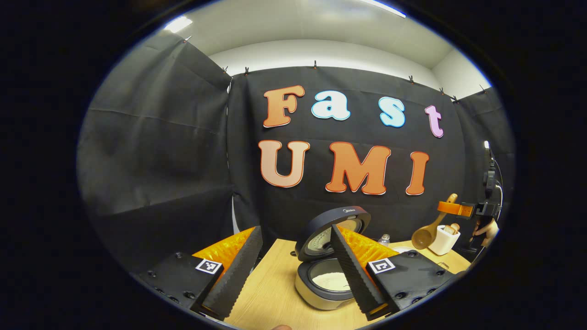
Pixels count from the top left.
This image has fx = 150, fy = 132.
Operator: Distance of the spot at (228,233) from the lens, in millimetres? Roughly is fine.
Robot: Looks like 852 mm.
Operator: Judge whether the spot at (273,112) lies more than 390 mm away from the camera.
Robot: Yes
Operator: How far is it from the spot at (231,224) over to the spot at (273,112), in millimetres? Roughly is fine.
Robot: Close to 914 mm.
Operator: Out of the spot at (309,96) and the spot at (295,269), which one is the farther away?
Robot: The spot at (309,96), by depth.
